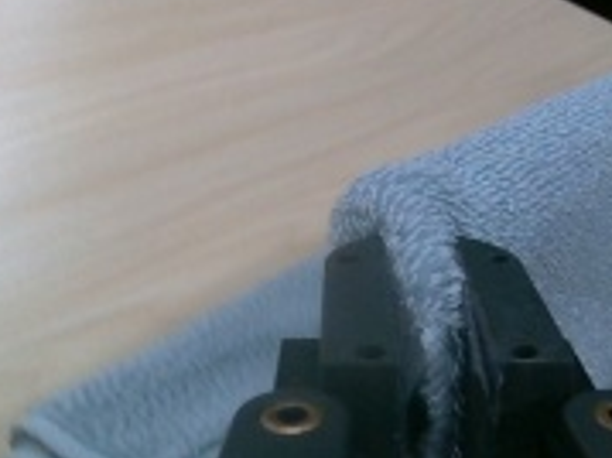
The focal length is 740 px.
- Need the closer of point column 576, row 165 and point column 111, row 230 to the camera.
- Point column 576, row 165.
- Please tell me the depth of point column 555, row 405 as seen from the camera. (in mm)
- 75 mm.
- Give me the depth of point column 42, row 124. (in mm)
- 334 mm.
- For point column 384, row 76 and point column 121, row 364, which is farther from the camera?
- Point column 384, row 76.
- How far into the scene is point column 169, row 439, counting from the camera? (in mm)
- 209 mm.
